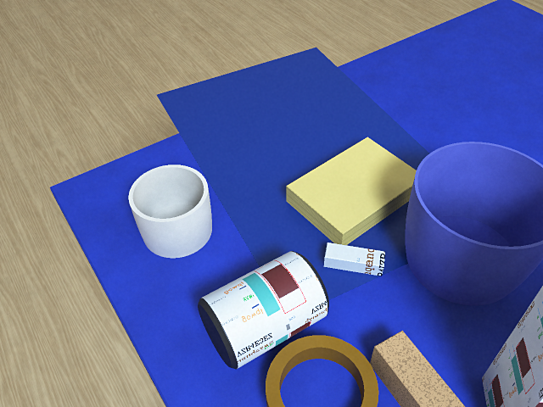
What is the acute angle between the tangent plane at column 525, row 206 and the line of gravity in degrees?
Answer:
4
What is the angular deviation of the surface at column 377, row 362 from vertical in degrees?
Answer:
0
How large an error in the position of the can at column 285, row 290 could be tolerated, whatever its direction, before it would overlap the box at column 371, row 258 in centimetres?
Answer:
4
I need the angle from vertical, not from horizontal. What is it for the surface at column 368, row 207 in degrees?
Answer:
90
